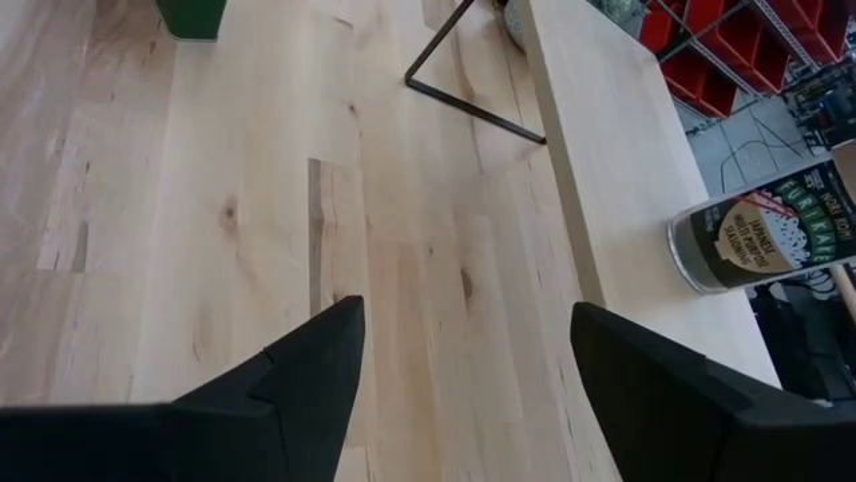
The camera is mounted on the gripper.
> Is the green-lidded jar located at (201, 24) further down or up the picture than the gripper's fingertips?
In the picture, the green-lidded jar located at (201, 24) appears further up.
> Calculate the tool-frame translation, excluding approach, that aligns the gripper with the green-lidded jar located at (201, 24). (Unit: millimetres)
It's 163 millimetres to the left and 91 millimetres up in the gripper's frame.
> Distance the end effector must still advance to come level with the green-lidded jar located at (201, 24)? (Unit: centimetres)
Estimated 22.4 centimetres.
